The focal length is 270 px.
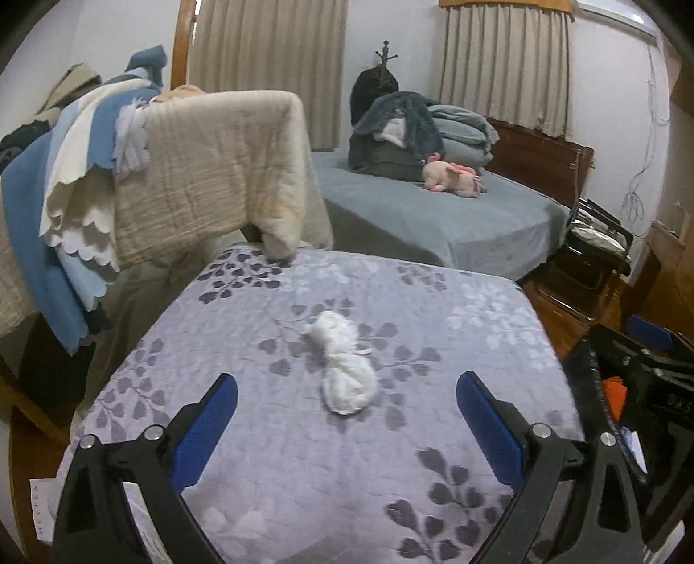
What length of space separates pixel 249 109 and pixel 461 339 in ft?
1.60

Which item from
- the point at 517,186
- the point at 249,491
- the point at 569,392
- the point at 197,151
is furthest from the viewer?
the point at 517,186

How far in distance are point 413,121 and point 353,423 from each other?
57.21 inches

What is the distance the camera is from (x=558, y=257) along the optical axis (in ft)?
5.56

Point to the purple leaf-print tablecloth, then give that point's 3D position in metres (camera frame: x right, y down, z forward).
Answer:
[301,473], at (-0.038, 0.158, 0.184)

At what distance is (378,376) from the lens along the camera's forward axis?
280 millimetres

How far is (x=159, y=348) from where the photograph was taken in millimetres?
274

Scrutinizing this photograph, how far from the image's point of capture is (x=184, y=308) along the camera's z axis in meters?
0.34

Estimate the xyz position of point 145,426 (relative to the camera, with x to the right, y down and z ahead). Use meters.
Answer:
(-0.202, 0.141, 0.187)

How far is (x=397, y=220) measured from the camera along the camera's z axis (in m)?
0.81

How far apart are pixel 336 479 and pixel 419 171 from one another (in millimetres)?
1438

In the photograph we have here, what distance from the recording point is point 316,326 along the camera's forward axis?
288 millimetres

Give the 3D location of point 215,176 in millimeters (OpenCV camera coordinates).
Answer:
(-226, -184, 408)

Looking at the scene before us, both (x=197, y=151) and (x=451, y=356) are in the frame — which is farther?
(x=197, y=151)

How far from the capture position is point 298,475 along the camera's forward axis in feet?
0.60

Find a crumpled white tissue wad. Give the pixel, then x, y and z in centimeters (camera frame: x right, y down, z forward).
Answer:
(344,362), at (-0.2, 7.4, 24.6)

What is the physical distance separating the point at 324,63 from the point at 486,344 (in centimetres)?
278.8

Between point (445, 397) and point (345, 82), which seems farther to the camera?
point (345, 82)

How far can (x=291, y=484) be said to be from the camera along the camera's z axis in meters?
0.17
